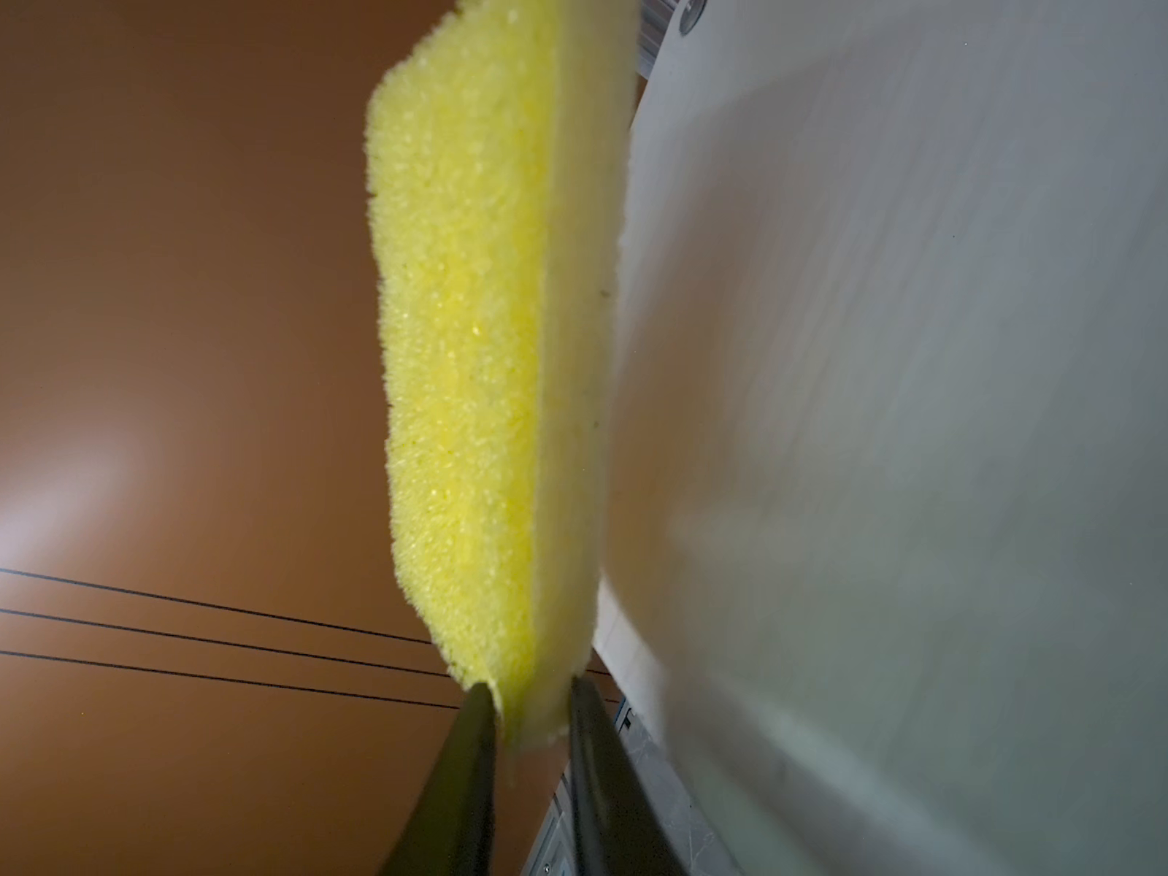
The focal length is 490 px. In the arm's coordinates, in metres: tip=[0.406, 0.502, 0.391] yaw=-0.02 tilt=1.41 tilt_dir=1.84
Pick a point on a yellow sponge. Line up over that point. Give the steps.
Yellow sponge: at (501, 114)
Where the gripper would land: (525, 704)
Error right in the image ≈ 0.069 m, after correcting for the viewing angle (in raw pixels, the point is left of the landing spot)
Error up in the image ≈ 0.051 m
Image right, in the arm's axes = (cos(yaw), sin(yaw)) = (cos(-0.02), sin(-0.02)) = (1.000, -0.020)
Image up, in the arm's axes = (-sin(yaw), cos(yaw)) = (0.020, 1.000)
Move = error right × image right + error up × image up = 0.069 × (1.000, -0.020) + 0.051 × (0.020, 1.000) = (0.070, 0.050) m
Goal = tip + move = (0.406, 0.502) + (0.070, 0.050) = (0.476, 0.552) m
Distance to move = √(0.070² + 0.050²) = 0.086 m
Lined up before moving (within 0.02 m)? 0.086 ≥ 0.02, so no
